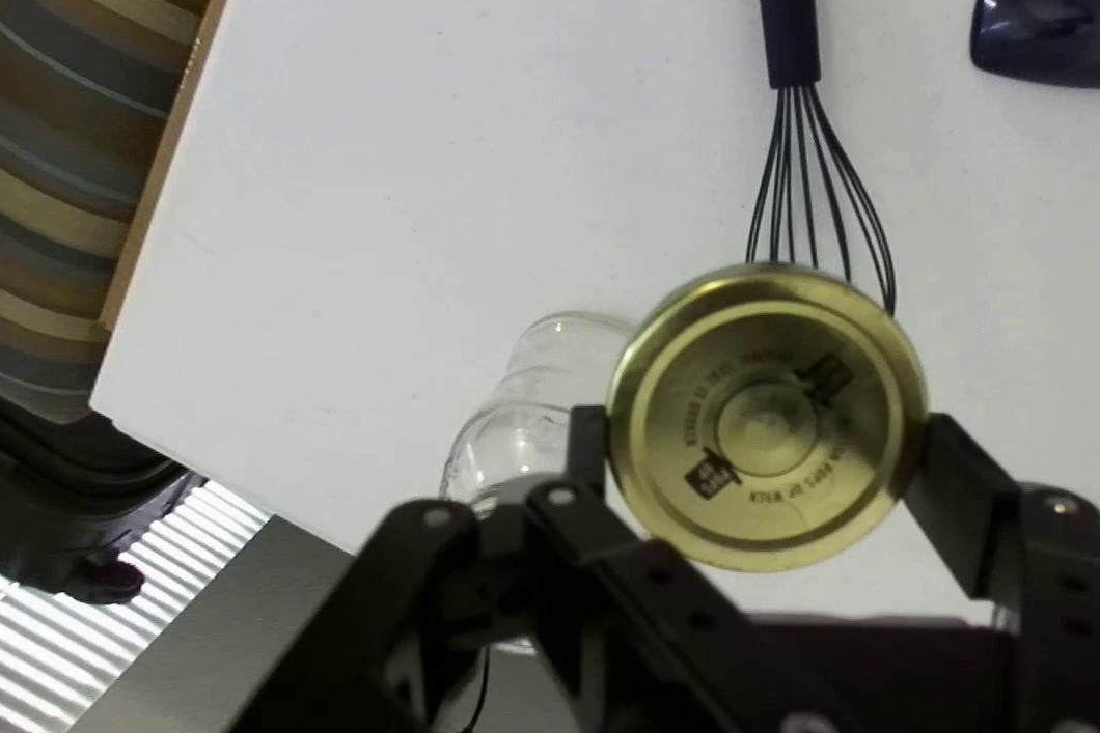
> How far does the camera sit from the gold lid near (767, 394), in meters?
0.15 meters
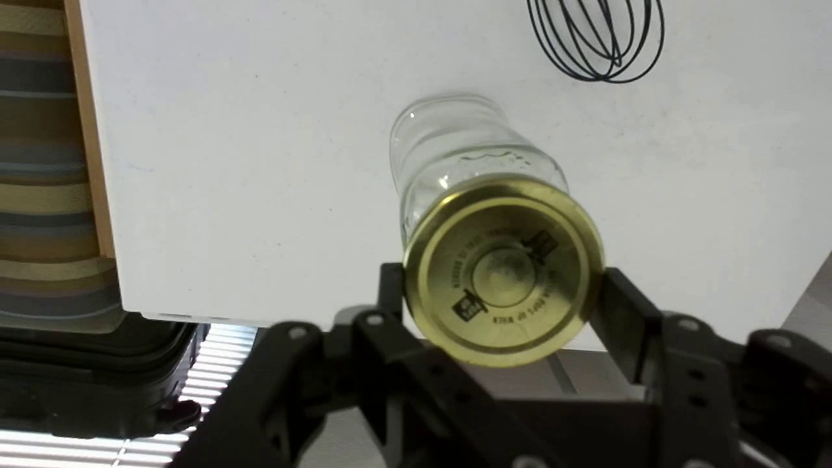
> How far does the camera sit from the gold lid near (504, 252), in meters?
0.16 meters
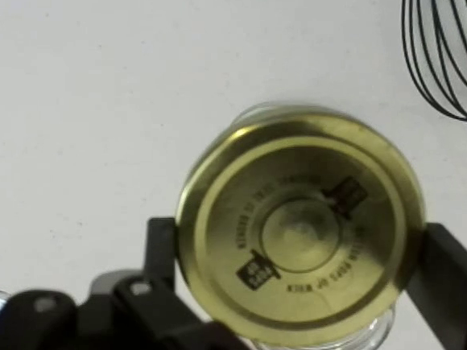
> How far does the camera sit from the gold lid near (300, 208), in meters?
0.15 meters
